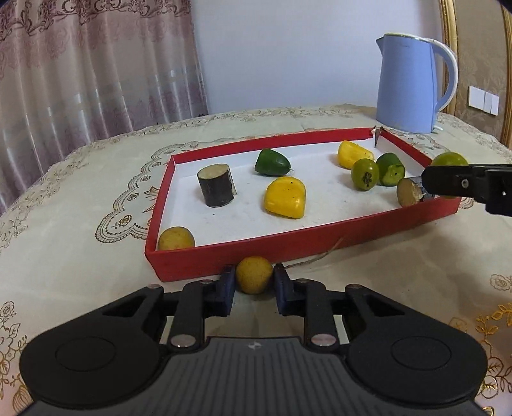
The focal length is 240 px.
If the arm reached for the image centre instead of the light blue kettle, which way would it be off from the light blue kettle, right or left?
left
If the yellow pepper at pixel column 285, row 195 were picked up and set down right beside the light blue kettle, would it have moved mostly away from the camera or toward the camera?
away from the camera
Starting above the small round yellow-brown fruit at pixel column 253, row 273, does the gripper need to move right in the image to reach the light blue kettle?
yes
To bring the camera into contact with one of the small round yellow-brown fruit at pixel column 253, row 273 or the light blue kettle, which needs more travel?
the light blue kettle
